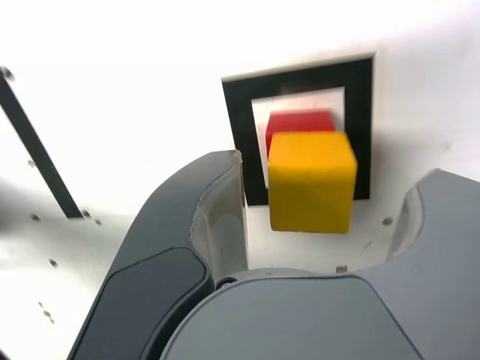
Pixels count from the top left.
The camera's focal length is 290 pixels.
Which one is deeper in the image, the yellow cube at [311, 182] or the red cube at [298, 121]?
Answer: It would be the red cube.
